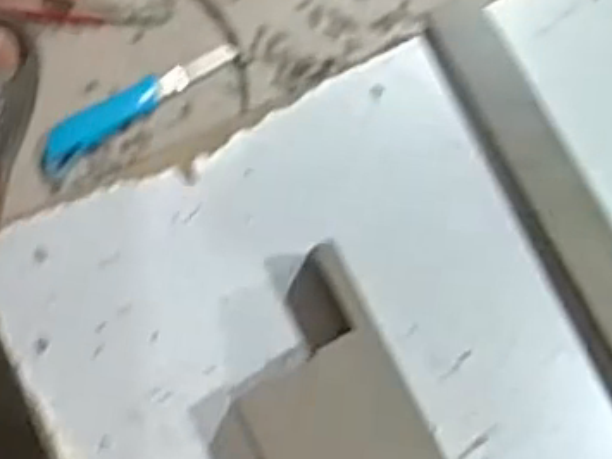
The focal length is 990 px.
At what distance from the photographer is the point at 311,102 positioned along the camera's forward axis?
2.601 feet

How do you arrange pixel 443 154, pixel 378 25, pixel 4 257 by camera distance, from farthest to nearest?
pixel 378 25, pixel 443 154, pixel 4 257

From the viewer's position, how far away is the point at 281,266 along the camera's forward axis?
75.8cm

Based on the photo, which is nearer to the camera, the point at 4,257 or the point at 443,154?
the point at 4,257

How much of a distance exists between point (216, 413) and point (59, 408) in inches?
4.37

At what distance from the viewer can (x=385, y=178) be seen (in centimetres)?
78.4

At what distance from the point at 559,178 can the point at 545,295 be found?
85 mm

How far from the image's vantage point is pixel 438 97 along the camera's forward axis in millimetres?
804

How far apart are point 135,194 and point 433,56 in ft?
0.871

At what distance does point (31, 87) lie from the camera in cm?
88.2

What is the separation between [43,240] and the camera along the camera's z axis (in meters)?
0.729

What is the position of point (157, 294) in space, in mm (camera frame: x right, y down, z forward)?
(-110, 48, 741)

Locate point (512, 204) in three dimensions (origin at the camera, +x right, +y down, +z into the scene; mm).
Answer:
(151, -21, 780)

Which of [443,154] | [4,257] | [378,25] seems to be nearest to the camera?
[4,257]

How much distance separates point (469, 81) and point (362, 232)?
145mm

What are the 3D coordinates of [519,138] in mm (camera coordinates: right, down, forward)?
(157, -69, 776)

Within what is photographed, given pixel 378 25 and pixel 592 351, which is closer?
pixel 592 351

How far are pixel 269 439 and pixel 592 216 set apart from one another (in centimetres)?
27.8

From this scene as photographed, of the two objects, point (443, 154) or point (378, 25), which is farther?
point (378, 25)

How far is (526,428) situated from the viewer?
29.73 inches

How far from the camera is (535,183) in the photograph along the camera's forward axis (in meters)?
0.771

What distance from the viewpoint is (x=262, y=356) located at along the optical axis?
2.414 feet

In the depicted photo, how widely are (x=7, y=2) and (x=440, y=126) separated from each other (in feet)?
1.374
